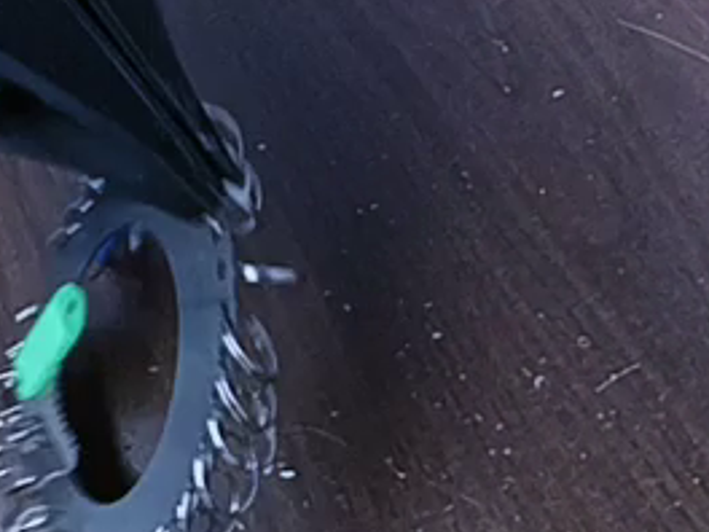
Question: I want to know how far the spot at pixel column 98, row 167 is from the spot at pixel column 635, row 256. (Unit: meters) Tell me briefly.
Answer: That's roughly 0.198 m.

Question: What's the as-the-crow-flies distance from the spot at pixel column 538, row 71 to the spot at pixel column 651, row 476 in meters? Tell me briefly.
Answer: Looks like 0.181 m.

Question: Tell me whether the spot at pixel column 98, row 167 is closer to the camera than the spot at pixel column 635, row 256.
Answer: yes

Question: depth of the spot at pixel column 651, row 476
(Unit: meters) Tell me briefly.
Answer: The camera is 0.283 m from the spot at pixel column 651, row 476.

